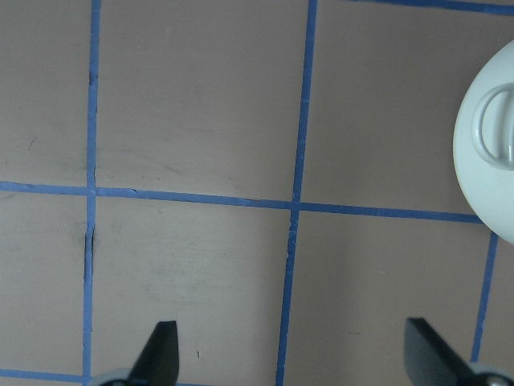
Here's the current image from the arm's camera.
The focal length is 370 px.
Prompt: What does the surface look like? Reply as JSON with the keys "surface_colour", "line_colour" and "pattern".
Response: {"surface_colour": "grey-brown", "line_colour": "blue", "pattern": "grid"}

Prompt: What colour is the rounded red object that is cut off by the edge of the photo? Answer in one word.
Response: White

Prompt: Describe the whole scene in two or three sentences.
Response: The view looks down on a flat grey-brown surface crossed by blue lines that form a grid. A white, rounded object with a raised oval outline is partly in view at the right edge. The dark tips of the gripper show at the bottom of the photo.

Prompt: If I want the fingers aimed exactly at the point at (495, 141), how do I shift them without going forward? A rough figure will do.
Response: 19cm to the right, 9cm up

